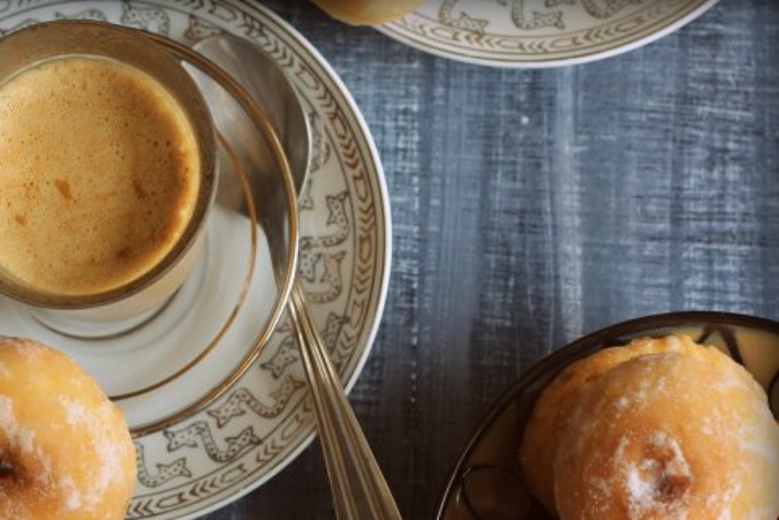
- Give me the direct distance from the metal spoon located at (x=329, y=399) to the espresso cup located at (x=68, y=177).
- approx. 8.1 centimetres
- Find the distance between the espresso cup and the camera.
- approx. 41.7 centimetres
